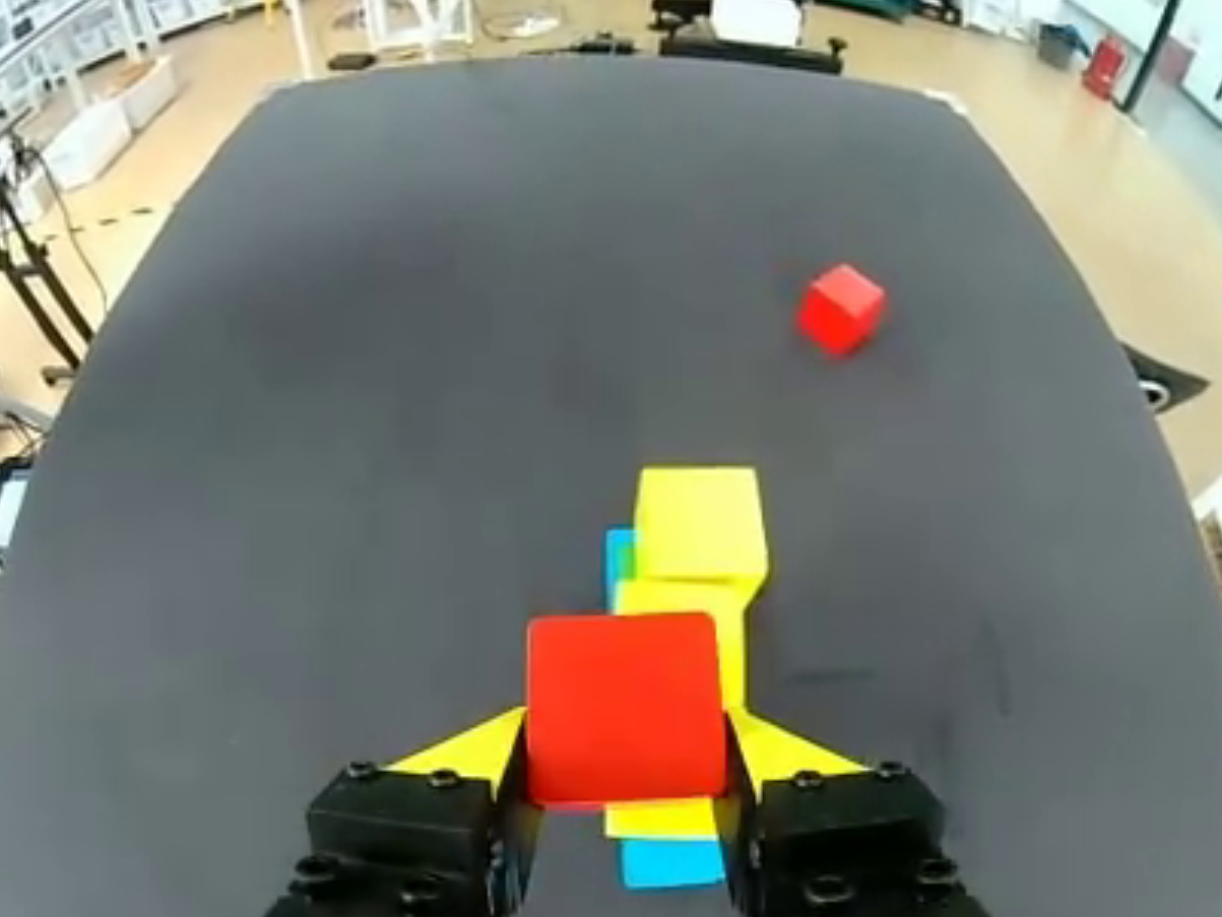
Measured from the camera, the yellow cubes are 6.2 in away.
Seen from the camera, the red cube lies at a depth of 4.0 in.
The red cube measures 1.3 in across.
Measured in 3D, the distance from the red cube at x=626, y=705 to the yellow cubes at x=699, y=528 is 2.5 in.
